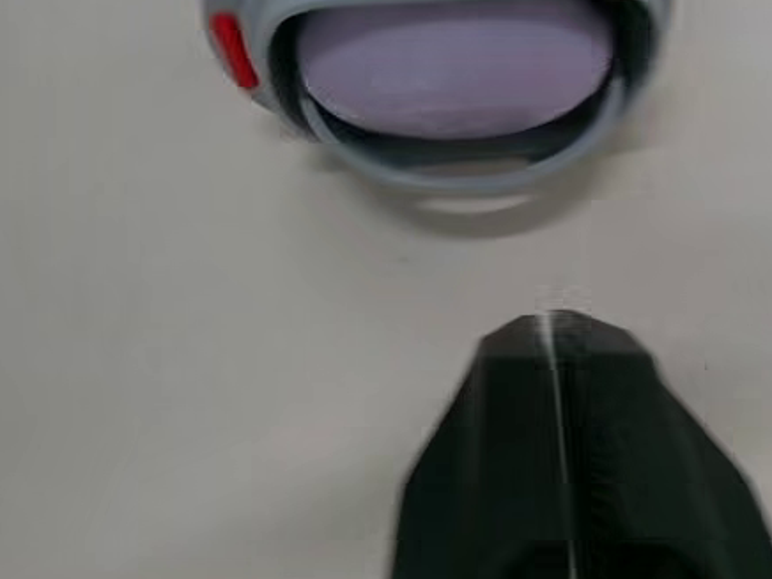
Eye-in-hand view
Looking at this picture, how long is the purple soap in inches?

Approximately 1.9 inches.

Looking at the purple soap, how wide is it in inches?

Roughly 0.8 inches.

